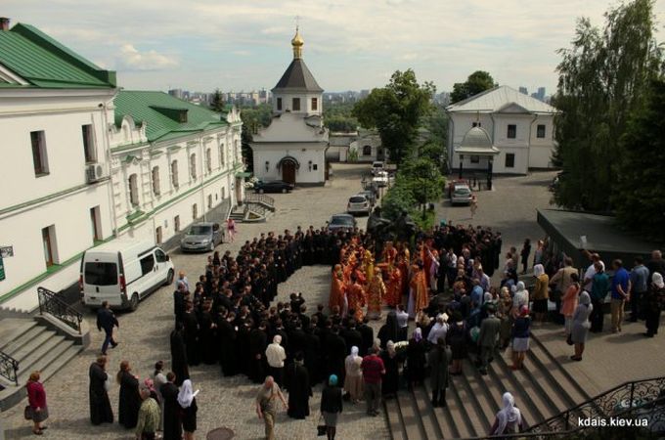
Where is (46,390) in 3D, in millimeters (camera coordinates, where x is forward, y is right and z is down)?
(12555, -6609, 3943)

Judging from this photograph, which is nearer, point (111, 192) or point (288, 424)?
point (288, 424)

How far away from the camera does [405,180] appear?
106 ft

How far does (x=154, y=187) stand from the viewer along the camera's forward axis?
26.4 m

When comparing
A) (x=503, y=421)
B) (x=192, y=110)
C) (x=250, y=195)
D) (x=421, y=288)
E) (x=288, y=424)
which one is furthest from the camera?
(x=250, y=195)

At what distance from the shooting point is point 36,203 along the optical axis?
16562mm

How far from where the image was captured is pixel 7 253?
48.6 ft

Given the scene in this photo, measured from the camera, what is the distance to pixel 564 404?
995cm

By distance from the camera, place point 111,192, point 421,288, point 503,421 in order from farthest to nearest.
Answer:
point 111,192 > point 421,288 > point 503,421

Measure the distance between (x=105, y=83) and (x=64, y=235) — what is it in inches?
235

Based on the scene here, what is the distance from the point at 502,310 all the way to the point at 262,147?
132 ft

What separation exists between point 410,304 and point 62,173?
12.1 m

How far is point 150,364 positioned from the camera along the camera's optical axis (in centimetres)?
1395

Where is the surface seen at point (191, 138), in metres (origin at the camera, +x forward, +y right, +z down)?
(31.05, -8.07, -4.67)

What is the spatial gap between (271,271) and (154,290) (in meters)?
4.49

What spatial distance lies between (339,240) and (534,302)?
34.9 feet

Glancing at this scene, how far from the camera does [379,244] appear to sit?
2236cm

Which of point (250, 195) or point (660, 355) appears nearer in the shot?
point (660, 355)

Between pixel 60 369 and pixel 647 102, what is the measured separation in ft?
65.8

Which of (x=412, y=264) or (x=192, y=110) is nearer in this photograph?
(x=412, y=264)

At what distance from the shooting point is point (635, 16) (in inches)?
1032

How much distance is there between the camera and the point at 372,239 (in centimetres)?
2239

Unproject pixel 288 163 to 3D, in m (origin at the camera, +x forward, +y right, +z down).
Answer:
(50.88, -4.07, -5.26)
